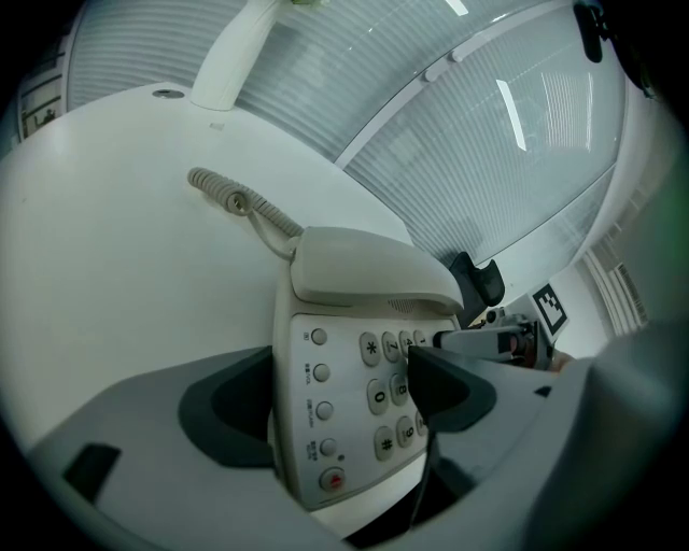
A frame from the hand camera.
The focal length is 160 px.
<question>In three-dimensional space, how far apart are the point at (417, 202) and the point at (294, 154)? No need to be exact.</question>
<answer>447 mm</answer>
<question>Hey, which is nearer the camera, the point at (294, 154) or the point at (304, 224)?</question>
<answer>the point at (304, 224)</answer>
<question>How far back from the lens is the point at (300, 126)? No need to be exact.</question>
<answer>309 mm</answer>
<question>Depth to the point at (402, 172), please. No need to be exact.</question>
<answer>437 mm</answer>
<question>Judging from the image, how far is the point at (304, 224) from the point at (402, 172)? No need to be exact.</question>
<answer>409 mm</answer>
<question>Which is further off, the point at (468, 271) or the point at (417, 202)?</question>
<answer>the point at (468, 271)</answer>
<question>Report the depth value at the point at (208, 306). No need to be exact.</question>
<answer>98 mm</answer>
